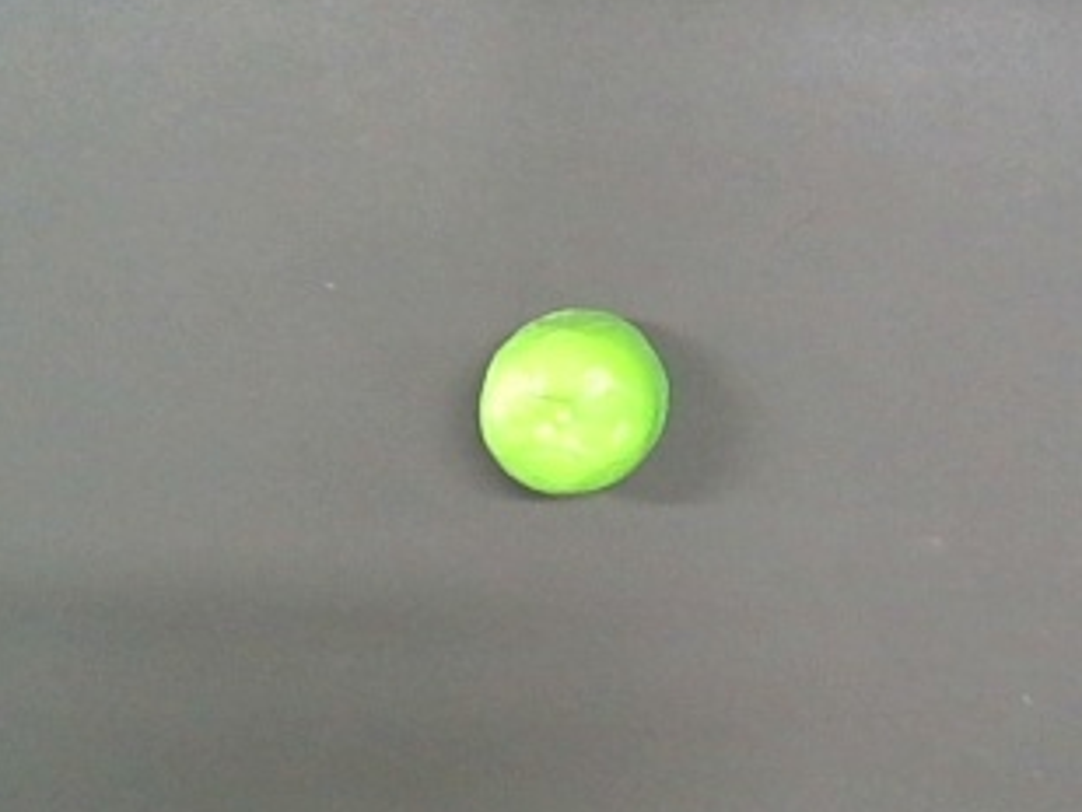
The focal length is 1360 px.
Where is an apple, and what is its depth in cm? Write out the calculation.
Position in the image: (572, 404)
Edge pixels: (477, 402), (670, 402)
Size in the image = 670 - 477 = 193 px
Real size: about 8.0 cm
Distance from the camera = focal length * real size / size in the image = 1360 * 8.0 / 193 = 56.4 cm
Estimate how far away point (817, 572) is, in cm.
61.9
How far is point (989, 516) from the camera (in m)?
0.614
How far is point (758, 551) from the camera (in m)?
0.617
